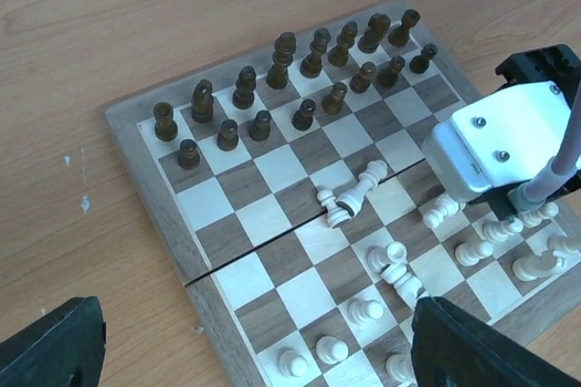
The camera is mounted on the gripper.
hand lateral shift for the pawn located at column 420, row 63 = 5.3 in right.
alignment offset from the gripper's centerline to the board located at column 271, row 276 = 0.3 in right, 4.5 in down.
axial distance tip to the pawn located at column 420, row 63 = 11.4 in.
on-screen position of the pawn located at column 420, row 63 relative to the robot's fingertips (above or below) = Above.
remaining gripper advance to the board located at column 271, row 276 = 6.2 in.
